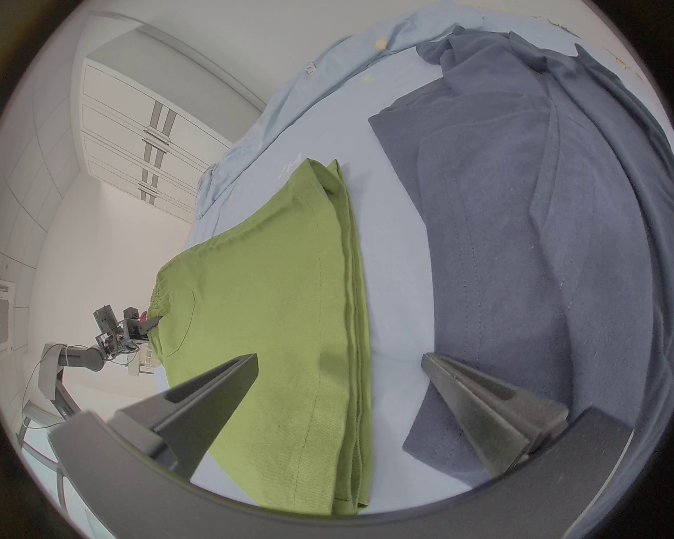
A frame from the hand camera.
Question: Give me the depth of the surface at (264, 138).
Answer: 0.407 metres.

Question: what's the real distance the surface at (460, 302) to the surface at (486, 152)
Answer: Looks like 0.090 metres.

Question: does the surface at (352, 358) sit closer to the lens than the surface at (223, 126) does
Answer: Yes

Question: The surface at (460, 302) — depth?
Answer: Around 0.072 metres.

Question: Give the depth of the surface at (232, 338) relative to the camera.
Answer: Its depth is about 0.161 metres.

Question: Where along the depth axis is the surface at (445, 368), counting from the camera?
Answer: Maybe 0.061 metres.

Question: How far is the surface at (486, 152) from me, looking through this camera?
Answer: About 0.076 metres from the camera.

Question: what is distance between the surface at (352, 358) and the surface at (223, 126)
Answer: That's roughly 1.456 metres.

